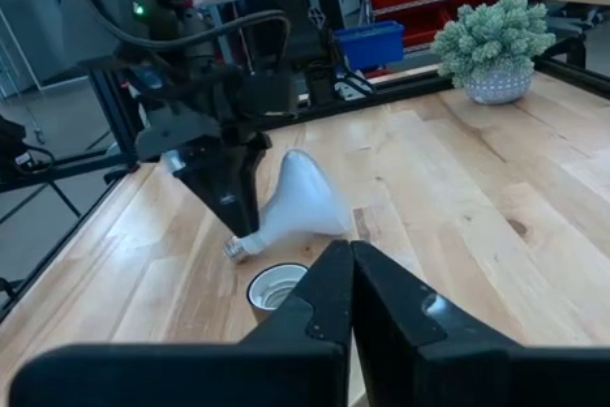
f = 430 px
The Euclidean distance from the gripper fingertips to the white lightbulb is twenty-seven centimetres.
